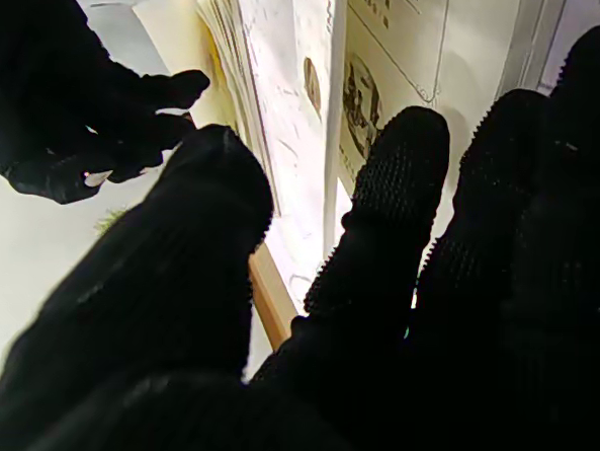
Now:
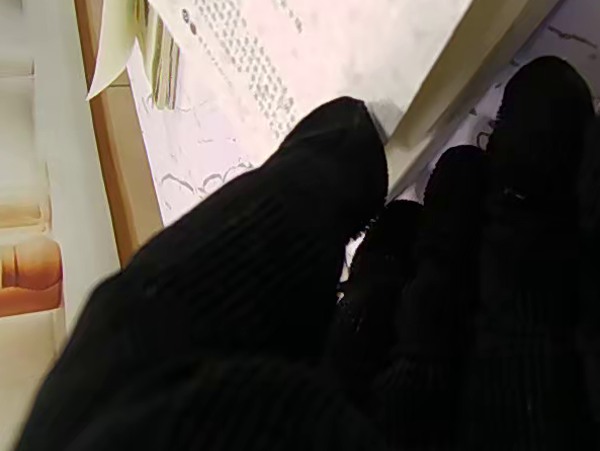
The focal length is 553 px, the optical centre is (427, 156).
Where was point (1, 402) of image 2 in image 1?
out of view
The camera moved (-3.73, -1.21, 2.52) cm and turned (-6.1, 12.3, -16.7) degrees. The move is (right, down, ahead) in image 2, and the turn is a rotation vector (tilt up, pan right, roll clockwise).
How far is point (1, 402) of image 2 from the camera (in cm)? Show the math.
Match in image 1: out of view, so can't triangulate
Estimated depth ≈ 51.4 cm
